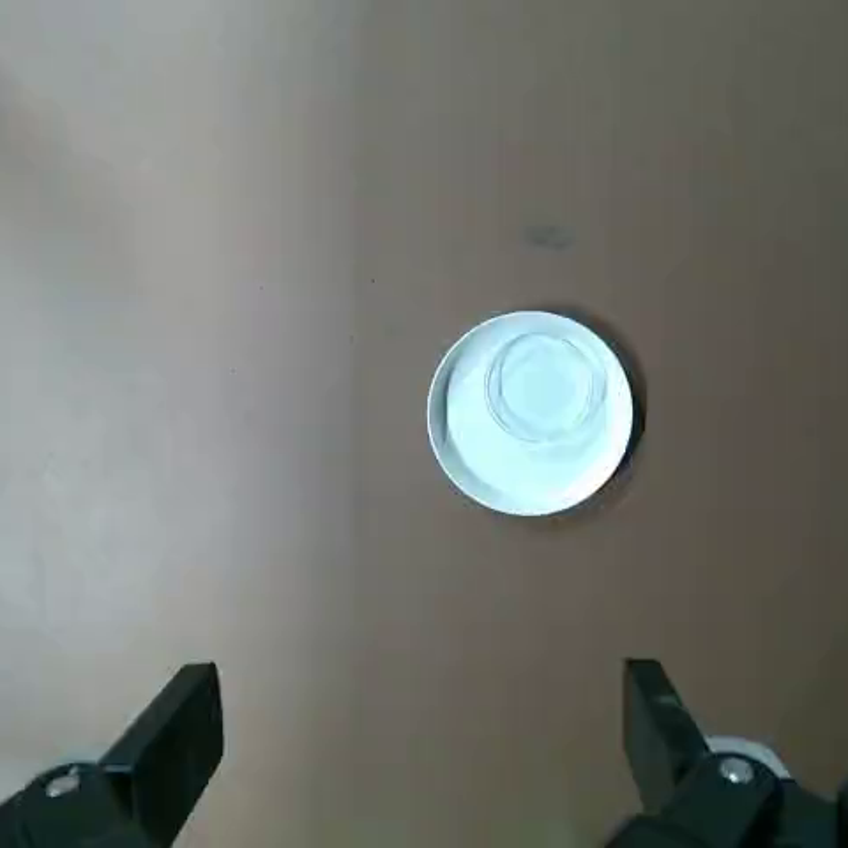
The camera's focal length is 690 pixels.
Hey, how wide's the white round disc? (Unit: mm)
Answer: 185 mm
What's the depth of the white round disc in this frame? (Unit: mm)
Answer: 628 mm
